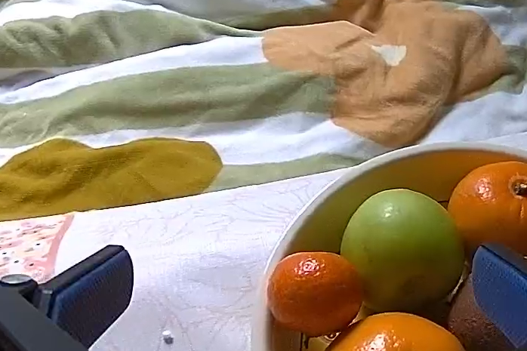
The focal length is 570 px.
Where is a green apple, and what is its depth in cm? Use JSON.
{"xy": [401, 241], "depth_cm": 22.4}
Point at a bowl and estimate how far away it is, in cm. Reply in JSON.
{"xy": [430, 170], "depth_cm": 27.8}
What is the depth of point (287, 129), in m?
0.568
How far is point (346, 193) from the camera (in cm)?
26.3
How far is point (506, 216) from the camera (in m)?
0.236
